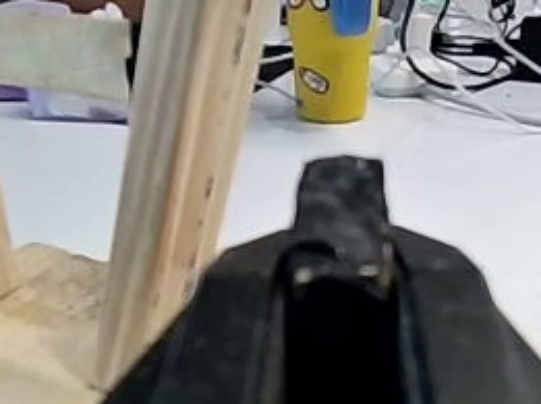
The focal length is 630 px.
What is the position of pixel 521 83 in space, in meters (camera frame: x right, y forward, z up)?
(0.243, 0.596, 0.114)

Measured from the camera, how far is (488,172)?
402mm

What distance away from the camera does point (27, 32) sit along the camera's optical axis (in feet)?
0.63

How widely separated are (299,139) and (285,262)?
0.40 m

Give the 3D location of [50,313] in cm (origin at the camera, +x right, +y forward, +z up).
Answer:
(-8.0, 23.8, -4.1)

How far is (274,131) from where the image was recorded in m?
0.49

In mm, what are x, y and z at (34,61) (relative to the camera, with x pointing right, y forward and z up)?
(-69, 194, 42)

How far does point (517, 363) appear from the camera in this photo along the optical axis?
0.211 ft

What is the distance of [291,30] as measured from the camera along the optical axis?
0.53m

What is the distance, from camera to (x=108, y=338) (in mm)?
198

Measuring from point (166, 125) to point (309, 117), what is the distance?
376mm

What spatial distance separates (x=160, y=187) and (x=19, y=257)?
0.444 feet

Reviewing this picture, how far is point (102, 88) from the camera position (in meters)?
0.18

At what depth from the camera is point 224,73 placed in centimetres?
15.9

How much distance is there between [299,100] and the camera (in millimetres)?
544
